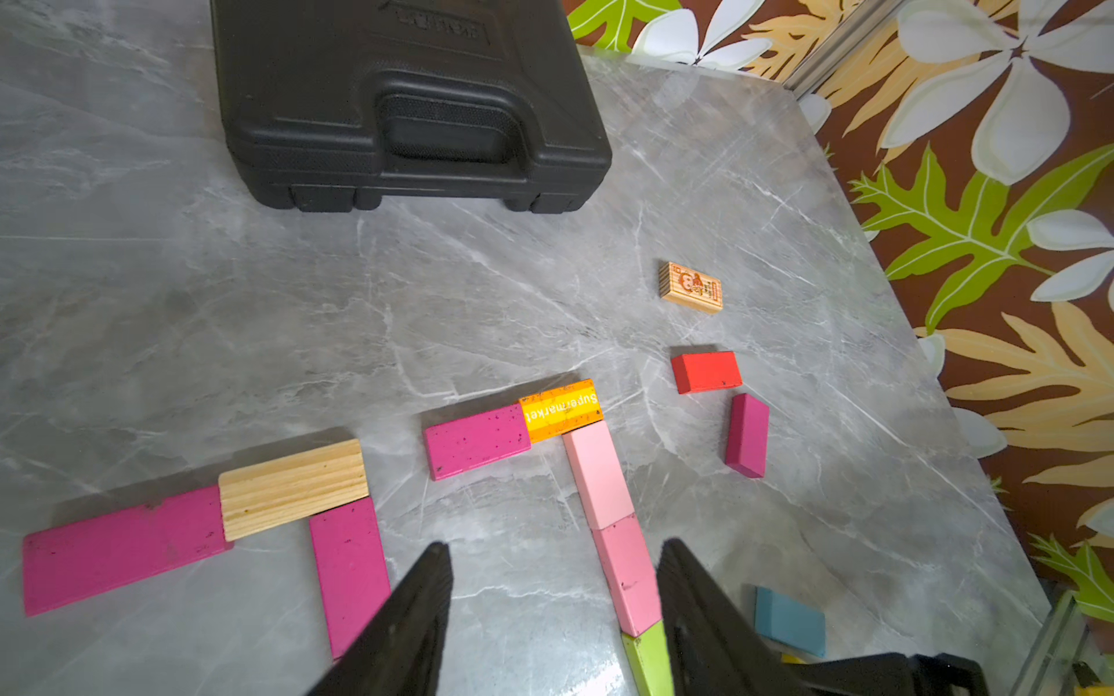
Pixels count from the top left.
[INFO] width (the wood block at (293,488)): 1.1 inches.
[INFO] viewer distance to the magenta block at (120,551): 6.3 inches.
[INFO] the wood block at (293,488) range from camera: 7.5 inches.
